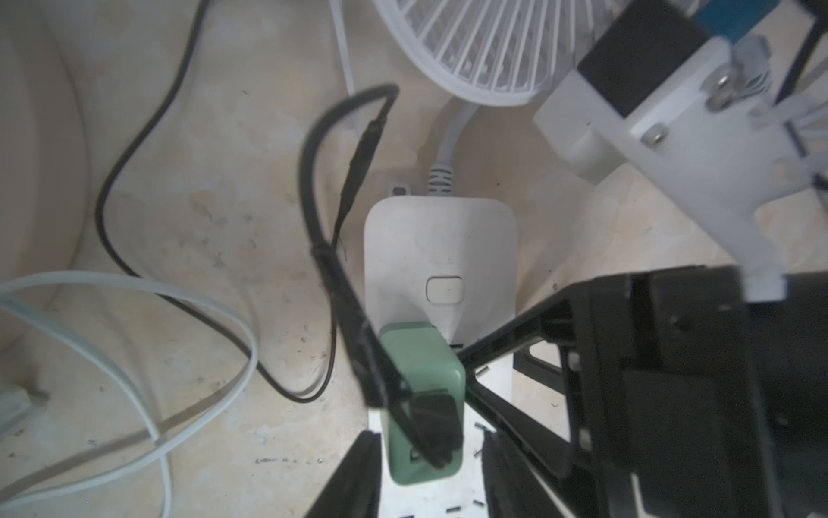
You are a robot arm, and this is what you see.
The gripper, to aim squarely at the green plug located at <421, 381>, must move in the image up.
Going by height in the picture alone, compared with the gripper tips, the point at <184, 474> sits lower.
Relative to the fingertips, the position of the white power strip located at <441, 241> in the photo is higher.
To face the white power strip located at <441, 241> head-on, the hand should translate 1.0 cm to the right and 4.0 cm up.
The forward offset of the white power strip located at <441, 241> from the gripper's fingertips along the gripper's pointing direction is 5.1 cm.
